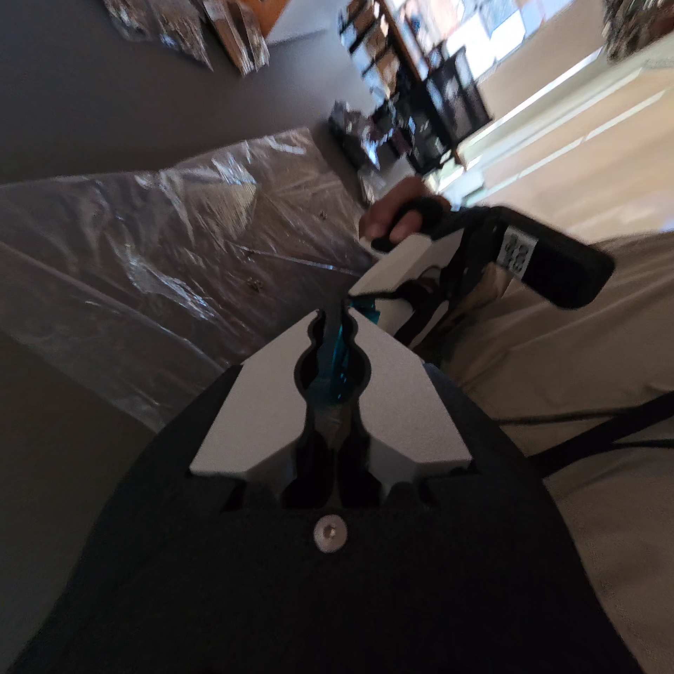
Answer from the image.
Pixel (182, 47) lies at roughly 19.0cm from the camera.
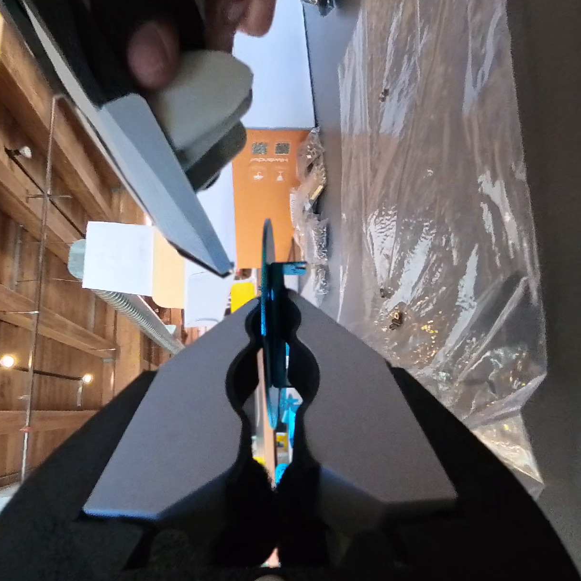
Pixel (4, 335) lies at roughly 420.6cm from the camera.
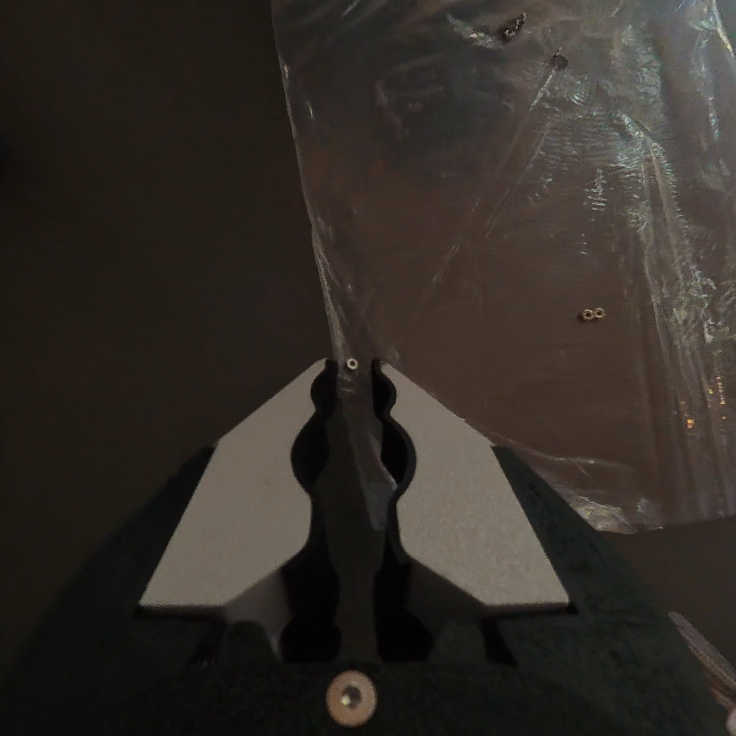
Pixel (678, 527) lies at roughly 14.2cm from the camera.
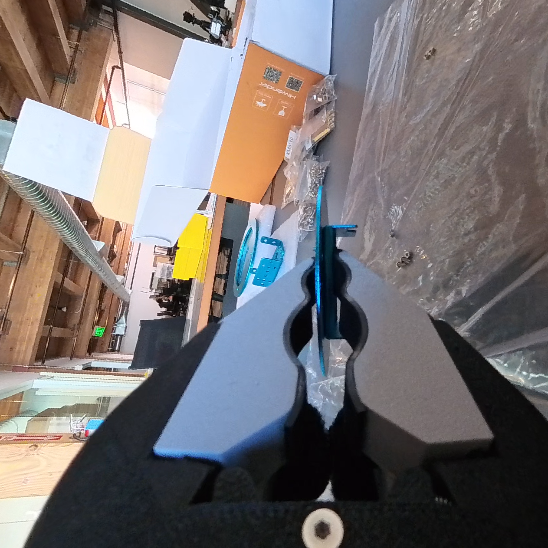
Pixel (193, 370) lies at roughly 8.4cm from the camera.
